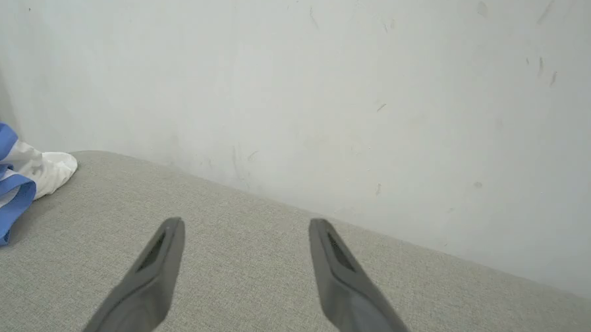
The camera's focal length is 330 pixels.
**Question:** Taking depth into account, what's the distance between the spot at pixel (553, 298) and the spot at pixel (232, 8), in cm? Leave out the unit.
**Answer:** 55.0

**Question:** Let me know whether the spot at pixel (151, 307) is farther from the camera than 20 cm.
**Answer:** No

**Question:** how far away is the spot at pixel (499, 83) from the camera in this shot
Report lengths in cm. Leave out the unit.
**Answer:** 43.2

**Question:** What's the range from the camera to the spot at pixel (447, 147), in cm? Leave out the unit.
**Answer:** 48.2

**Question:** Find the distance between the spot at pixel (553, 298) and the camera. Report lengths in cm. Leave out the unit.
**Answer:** 36.5

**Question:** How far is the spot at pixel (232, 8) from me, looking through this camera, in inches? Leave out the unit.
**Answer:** 19.9

